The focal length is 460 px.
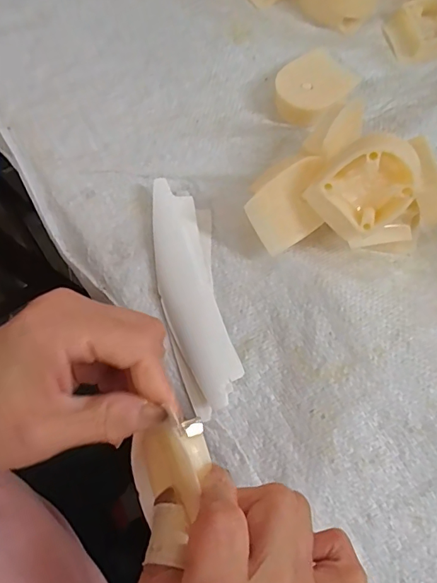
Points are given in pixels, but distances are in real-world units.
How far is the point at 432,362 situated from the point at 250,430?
122mm

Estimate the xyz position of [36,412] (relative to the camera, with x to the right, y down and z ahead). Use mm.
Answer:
(-71, 48, 178)

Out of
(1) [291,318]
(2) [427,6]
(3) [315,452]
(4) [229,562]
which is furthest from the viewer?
(2) [427,6]

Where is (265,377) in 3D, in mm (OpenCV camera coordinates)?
(31, 56, 297)

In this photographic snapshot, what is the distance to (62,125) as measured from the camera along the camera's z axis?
35.4cm

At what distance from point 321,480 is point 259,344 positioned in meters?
0.09

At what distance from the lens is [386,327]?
11.64 inches

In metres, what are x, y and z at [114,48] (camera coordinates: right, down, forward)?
(-0.087, -0.204, 0.378)

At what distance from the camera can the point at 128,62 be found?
37.4cm

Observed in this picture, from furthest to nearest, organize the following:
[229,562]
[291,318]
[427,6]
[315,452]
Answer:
[427,6], [291,318], [315,452], [229,562]

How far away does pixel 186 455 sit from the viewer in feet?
0.66

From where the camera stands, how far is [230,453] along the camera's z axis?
0.28 m

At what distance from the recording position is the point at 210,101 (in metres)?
0.36

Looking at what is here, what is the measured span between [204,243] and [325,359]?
11.3 cm

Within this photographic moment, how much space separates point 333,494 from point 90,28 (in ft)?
1.30

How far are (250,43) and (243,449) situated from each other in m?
0.32

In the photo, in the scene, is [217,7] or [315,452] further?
[217,7]

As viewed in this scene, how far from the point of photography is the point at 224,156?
34.3cm

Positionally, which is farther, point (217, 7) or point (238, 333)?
point (217, 7)

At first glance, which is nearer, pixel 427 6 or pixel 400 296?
pixel 400 296

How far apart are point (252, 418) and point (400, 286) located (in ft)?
0.44

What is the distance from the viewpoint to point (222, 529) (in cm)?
16.4

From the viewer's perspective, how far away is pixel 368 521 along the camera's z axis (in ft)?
0.88
